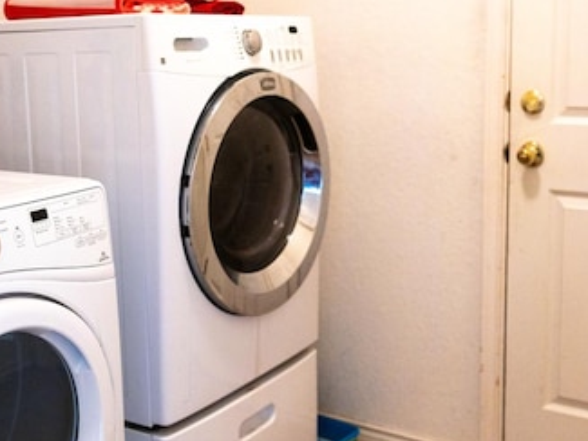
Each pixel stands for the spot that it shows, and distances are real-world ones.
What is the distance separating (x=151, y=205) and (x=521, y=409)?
1.18 m

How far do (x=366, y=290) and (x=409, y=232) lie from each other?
0.73ft

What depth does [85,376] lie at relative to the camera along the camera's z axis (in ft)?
5.10

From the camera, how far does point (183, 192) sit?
1.76m

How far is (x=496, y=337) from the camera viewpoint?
7.61 feet

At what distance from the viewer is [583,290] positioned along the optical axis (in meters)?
2.20

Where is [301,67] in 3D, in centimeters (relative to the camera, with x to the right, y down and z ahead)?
(2, -37, 210)

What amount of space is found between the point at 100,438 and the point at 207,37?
83 cm

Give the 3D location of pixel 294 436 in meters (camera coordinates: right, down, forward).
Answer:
(0.00, 0.55, 2.26)

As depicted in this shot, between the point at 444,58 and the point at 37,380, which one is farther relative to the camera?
the point at 444,58

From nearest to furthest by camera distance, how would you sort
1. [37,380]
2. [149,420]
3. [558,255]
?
[37,380], [149,420], [558,255]

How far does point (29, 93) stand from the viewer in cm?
192

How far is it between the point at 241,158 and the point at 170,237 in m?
0.33

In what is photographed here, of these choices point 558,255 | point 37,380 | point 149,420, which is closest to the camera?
point 37,380

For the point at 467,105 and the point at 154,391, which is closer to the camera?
the point at 154,391

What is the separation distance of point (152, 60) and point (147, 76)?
34mm

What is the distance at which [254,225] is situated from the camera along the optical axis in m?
2.09

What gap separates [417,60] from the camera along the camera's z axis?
2.31m

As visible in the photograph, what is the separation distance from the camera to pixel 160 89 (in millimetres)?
1710

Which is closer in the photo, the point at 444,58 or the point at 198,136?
the point at 198,136

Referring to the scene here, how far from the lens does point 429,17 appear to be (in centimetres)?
227

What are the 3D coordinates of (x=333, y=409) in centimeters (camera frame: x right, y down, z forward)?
(12, 56, 265)

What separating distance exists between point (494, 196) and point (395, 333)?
0.50m
